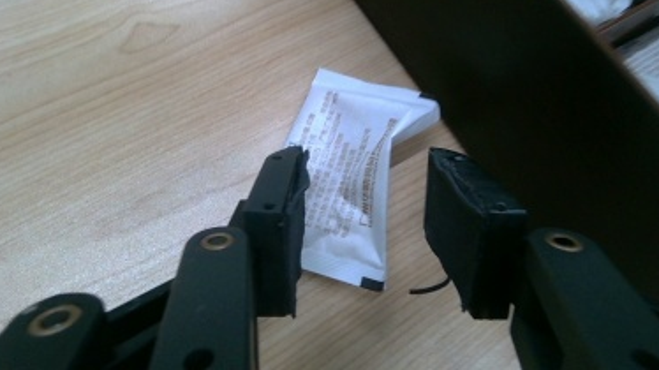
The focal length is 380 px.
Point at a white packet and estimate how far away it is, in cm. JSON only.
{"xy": [360, 117], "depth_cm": 12.4}
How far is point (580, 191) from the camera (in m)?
0.104
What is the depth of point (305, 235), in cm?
11.6
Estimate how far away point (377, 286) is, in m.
0.108
